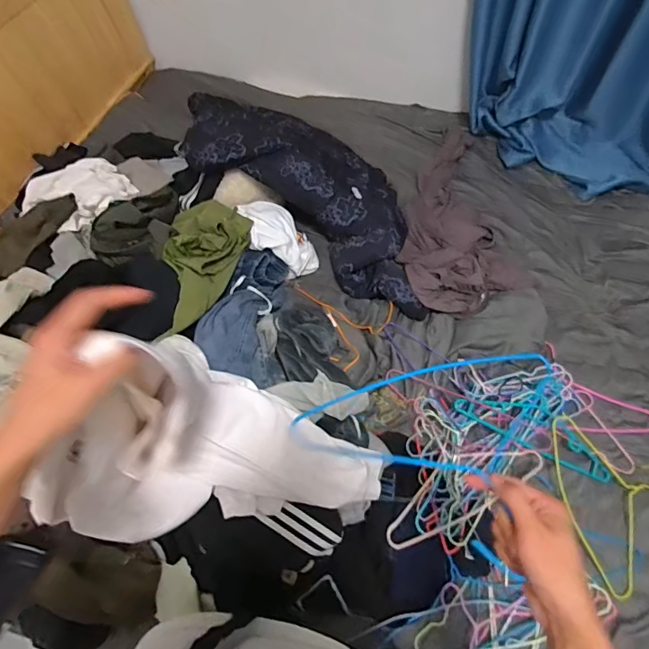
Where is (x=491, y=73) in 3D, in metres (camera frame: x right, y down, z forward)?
(0.559, -0.842, 1.335)

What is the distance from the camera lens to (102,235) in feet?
3.443

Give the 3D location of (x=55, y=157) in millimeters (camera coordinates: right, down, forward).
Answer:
(-864, -546, 1388)

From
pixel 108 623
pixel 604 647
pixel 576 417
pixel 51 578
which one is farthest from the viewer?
pixel 576 417

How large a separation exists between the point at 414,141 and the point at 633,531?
1416mm

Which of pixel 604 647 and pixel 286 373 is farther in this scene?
pixel 286 373

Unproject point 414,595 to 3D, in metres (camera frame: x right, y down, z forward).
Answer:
(0.185, 0.537, 0.920)

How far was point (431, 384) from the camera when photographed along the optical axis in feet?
3.574

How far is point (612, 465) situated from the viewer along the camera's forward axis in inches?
40.68

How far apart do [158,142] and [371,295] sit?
0.948 metres

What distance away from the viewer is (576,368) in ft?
3.734

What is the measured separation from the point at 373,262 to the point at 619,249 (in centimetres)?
77.4

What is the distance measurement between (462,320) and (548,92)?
0.841 meters

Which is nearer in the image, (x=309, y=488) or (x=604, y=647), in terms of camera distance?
(x=604, y=647)

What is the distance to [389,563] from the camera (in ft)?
3.008

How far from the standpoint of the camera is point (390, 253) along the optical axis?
1.213 m

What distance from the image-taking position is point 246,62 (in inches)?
69.28

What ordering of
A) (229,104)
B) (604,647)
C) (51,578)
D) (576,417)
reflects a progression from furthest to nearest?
(229,104)
(576,417)
(51,578)
(604,647)

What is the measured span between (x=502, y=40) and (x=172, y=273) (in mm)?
1205

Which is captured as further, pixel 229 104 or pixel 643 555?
pixel 229 104

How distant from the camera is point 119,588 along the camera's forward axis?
885mm

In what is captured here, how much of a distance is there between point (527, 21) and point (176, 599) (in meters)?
1.709

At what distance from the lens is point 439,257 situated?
4.041 feet
